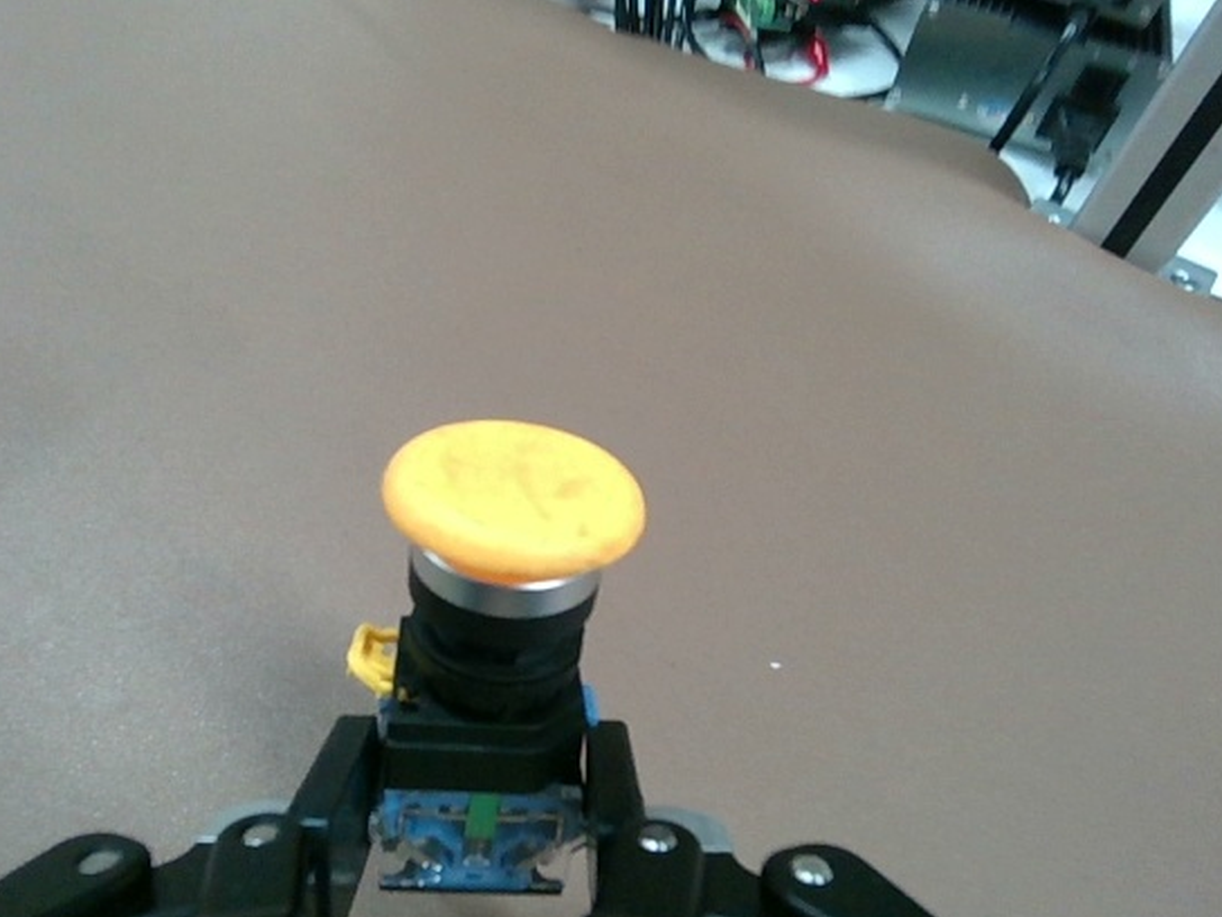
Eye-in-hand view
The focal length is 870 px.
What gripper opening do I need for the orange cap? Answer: approximately 3.6 cm
